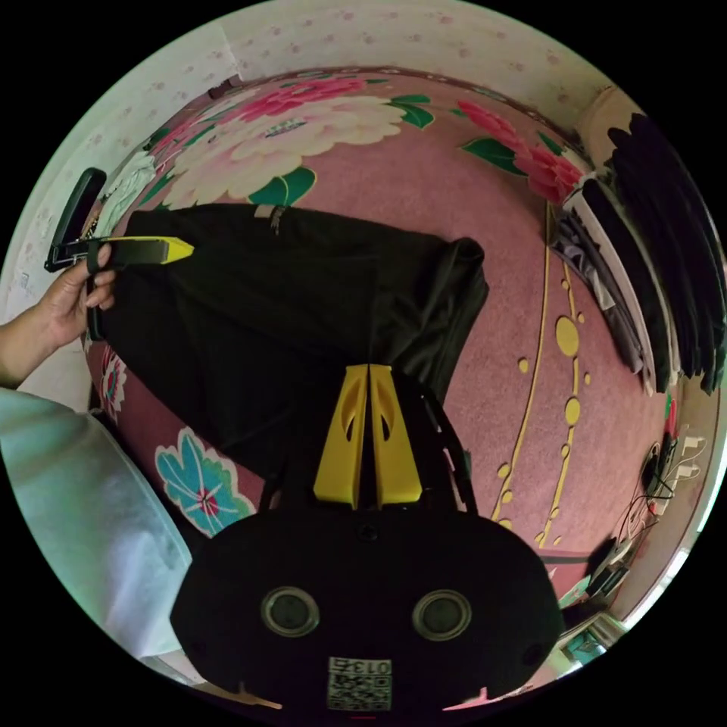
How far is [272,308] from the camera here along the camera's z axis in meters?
0.23

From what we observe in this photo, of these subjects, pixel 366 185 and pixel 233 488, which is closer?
pixel 233 488

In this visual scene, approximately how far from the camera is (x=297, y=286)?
23.3 centimetres

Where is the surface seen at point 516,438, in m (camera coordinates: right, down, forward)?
(0.192, 0.087, 0.218)

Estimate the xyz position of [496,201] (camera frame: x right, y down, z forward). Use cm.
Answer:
(23.7, -30.0, 26.5)

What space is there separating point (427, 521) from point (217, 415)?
267mm

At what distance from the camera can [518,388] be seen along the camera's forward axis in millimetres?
225

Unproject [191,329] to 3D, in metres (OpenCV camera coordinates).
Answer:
(-0.247, -0.056, 0.239)

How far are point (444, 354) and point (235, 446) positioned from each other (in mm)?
270

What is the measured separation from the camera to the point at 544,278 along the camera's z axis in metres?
0.24

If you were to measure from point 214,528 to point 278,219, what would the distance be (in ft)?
1.59

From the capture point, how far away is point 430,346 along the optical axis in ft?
0.74

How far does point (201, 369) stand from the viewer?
23.2 centimetres

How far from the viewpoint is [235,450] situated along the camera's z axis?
8.66 inches

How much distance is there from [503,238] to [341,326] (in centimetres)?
29.3

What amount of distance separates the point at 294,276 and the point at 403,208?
0.631 ft

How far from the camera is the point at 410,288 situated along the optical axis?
0.765 feet

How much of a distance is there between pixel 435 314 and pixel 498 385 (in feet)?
0.38

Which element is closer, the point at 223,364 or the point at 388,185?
the point at 223,364

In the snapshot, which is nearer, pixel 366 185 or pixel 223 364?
pixel 223 364

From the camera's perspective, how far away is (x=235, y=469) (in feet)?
0.74
